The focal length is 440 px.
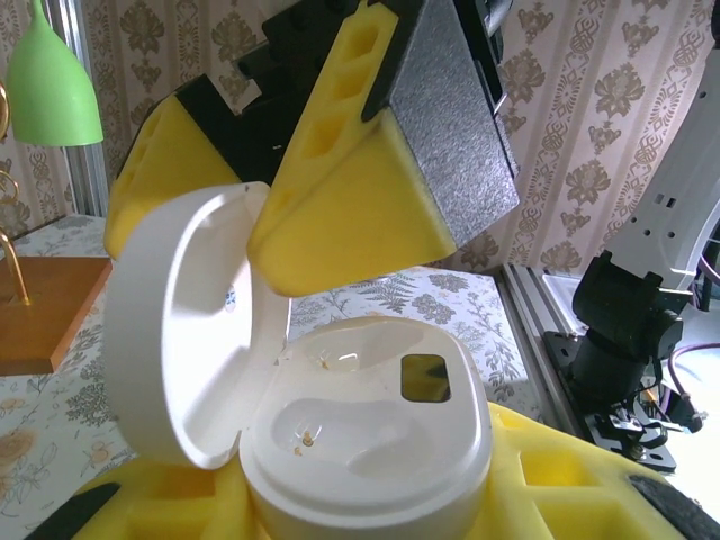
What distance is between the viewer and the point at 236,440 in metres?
0.067

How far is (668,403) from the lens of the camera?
466 millimetres

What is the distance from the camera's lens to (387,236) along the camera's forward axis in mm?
86

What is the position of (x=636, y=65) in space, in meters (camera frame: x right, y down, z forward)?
(0.381, -0.286, 0.606)

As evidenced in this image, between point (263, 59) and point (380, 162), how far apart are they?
11.3cm

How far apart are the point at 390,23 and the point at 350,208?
0.039 meters

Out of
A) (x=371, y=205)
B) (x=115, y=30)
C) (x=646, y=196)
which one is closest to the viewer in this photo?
(x=371, y=205)

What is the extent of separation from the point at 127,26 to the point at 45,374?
529 mm

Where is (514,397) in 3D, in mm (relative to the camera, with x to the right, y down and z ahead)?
(155, 130, 448)

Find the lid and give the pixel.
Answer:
(170, 339)

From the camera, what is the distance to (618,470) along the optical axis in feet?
0.206

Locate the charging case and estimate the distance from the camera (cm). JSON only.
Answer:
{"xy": [371, 451], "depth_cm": 6.2}

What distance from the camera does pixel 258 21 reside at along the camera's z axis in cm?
63.1

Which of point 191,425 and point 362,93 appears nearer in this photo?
point 191,425

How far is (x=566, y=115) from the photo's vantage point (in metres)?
0.640

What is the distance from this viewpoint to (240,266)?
3.61 inches

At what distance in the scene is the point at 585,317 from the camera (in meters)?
0.428

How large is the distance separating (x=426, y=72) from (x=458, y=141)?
0.052 feet

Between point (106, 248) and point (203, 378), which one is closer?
point (203, 378)
